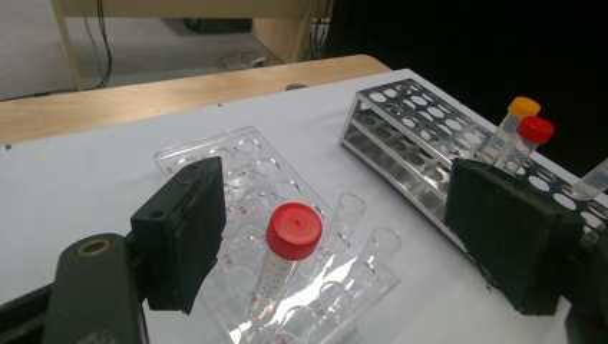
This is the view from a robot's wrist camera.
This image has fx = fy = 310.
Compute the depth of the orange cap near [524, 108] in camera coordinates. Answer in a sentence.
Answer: Measured from the camera, the orange cap near [524, 108] is 26cm away.
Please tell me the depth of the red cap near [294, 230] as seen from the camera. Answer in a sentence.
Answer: The distance from the camera to the red cap near [294, 230] is 12cm.
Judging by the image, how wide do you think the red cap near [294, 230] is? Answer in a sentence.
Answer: The width of the red cap near [294, 230] is 2cm.
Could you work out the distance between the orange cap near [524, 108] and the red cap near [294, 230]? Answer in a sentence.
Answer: The distance from the orange cap near [524, 108] to the red cap near [294, 230] is 25cm.
